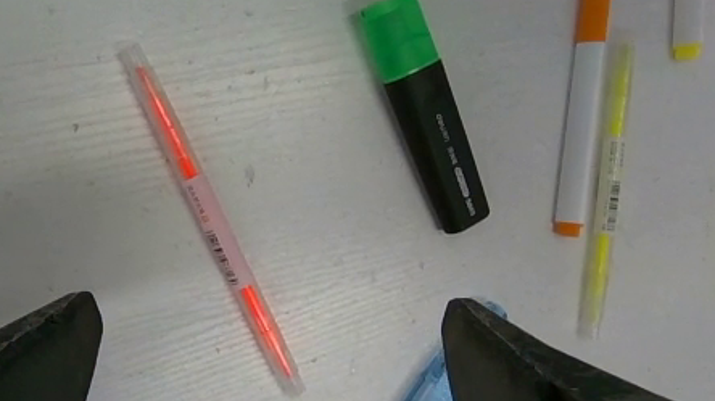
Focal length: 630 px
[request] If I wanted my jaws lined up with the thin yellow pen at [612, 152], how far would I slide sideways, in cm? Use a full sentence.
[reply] The left/right gap between the gripper fingers and the thin yellow pen at [612, 152] measures 16.2 centimetres right.
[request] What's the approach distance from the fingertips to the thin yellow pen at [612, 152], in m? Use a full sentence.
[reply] Looking down the gripper's axis, the fingertips are behind the thin yellow pen at [612, 152] by 0.148 metres.
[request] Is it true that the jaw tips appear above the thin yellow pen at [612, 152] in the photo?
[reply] No.
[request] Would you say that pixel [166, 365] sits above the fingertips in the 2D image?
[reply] No.
